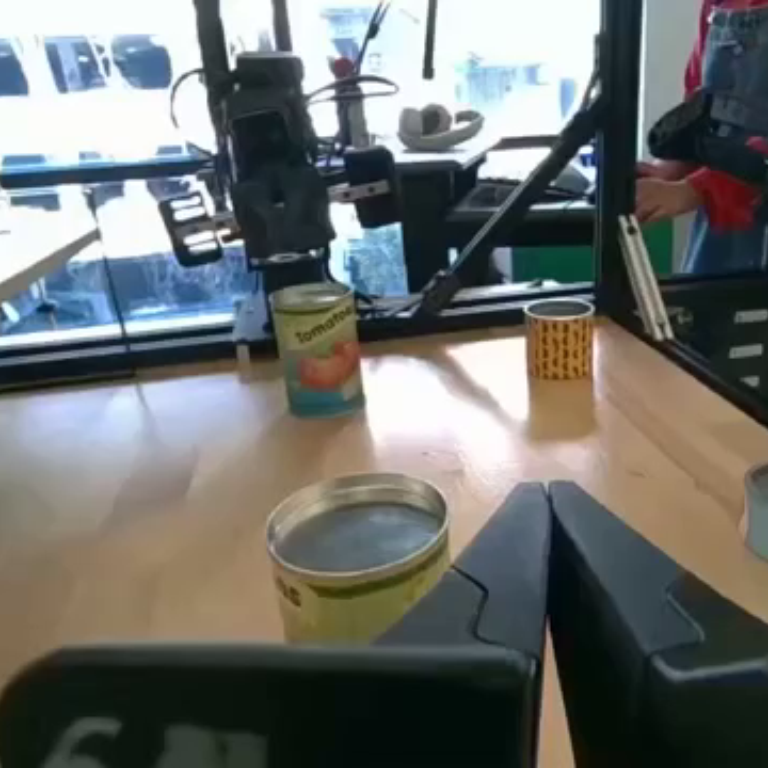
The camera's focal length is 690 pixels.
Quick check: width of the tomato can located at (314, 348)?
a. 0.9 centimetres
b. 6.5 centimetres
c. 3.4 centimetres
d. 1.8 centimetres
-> b
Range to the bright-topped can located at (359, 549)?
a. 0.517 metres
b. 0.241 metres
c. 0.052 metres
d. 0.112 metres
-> b
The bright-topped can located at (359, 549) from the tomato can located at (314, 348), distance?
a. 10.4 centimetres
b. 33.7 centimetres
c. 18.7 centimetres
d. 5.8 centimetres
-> b
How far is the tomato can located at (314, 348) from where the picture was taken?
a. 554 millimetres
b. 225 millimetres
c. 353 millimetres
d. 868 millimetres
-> a
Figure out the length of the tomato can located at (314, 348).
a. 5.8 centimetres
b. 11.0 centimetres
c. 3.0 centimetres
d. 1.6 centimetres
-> b
